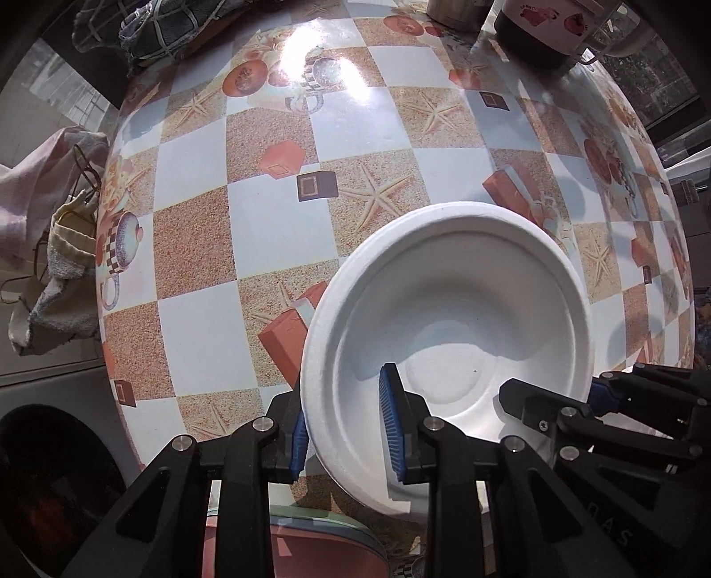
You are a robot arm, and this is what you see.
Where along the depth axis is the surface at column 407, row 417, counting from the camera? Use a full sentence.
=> The surface at column 407, row 417 appears at a camera distance of 0.085 meters.
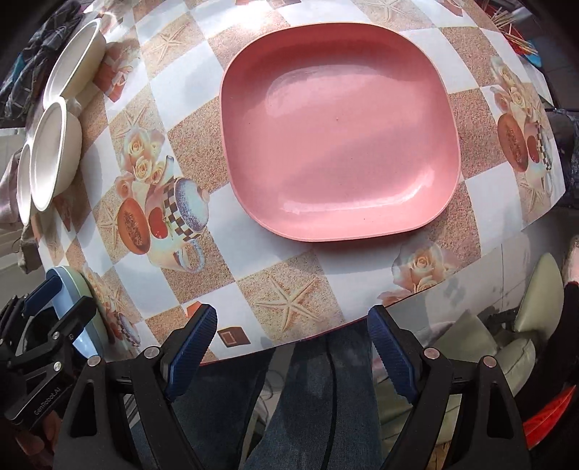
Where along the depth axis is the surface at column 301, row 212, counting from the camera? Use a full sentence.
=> The surface at column 301, row 212 appears at a camera distance of 0.154 meters.
